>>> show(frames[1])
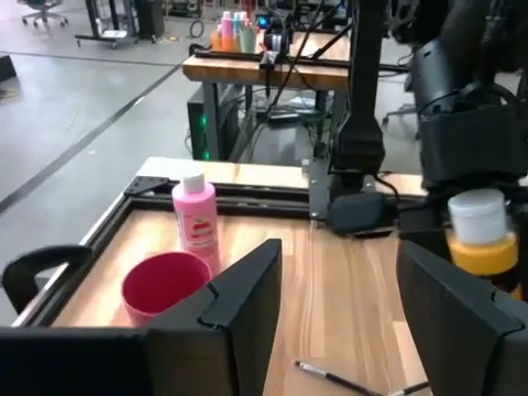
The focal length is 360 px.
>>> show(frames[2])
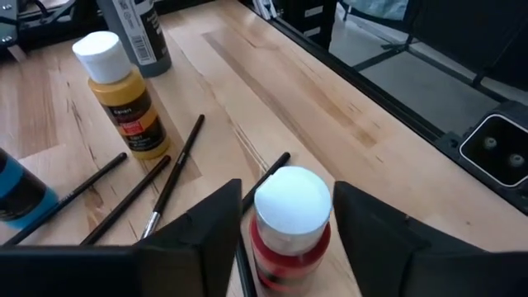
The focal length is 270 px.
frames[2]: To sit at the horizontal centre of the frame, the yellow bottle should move right.
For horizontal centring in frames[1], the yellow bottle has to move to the left.
